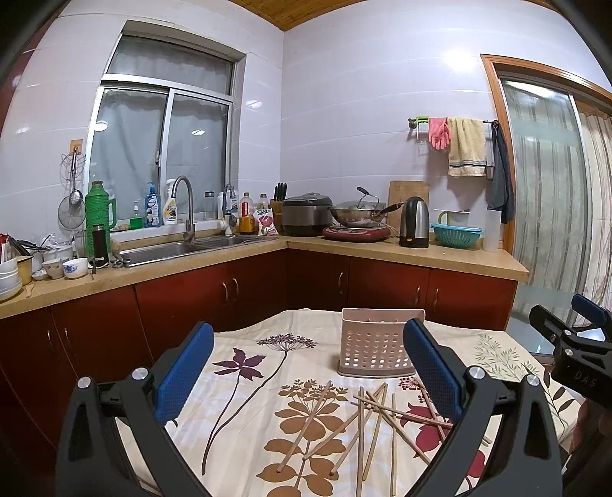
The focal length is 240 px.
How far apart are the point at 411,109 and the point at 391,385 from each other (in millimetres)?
1516

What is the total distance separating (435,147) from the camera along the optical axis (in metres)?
1.049

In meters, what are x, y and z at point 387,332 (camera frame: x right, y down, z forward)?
(0.160, 0.151, 0.433)

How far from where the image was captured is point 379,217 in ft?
3.893

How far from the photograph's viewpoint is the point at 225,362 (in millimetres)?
514

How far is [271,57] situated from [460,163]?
1.842 meters

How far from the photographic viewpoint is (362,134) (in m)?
1.419

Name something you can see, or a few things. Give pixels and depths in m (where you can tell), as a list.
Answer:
- tan counter [383, 252]: 0.917 m
- sink [184, 248]
- pink perforated utensil holder [377, 348]: 0.445 m
- flowered tablecloth [249, 382]: 0.448 m

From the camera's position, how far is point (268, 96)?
64.45 inches

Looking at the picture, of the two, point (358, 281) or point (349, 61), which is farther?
point (349, 61)

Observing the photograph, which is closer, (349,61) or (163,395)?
(163,395)

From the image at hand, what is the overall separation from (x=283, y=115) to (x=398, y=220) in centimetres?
134.8

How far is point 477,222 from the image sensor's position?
1088 mm

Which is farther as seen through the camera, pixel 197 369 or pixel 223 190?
pixel 223 190

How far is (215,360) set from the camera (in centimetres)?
51.4

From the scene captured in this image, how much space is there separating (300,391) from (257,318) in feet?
2.310

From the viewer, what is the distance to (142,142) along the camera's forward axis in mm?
1119

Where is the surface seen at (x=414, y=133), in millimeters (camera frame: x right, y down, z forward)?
(671, -779, 1209)
